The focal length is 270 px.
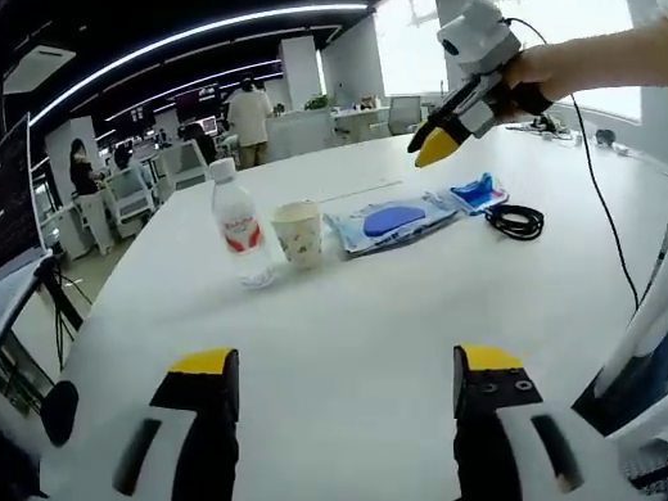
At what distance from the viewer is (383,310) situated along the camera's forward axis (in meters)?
0.295

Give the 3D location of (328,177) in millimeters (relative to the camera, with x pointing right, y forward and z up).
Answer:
(-17, 752, 206)

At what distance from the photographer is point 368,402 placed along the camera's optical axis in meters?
0.204

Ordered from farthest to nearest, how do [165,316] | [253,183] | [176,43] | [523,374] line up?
[176,43] → [253,183] → [165,316] → [523,374]

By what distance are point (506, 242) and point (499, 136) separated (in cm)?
94.2

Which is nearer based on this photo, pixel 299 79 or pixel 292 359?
pixel 292 359

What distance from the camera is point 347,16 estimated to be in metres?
3.878

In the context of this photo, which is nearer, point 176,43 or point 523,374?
point 523,374

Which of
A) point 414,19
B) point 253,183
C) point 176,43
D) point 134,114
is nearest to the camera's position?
point 253,183

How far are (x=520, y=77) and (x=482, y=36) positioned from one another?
5.7cm

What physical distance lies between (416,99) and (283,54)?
3.728 metres

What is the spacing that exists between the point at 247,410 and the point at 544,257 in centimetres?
40.9

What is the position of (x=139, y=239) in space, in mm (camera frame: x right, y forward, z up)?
(-559, 631, 20)

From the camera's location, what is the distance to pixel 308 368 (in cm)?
24.5

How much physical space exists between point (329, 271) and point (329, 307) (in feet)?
0.235

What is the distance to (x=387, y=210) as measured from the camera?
47.2cm

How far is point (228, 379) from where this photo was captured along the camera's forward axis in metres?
0.087

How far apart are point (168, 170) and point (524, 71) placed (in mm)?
3047

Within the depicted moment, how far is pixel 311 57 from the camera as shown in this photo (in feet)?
15.943

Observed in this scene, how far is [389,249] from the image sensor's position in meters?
0.393

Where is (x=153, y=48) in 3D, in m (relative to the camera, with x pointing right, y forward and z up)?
(-2.824, 2.534, 2.971)

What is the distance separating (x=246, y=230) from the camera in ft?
1.042

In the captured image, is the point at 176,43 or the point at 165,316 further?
the point at 176,43
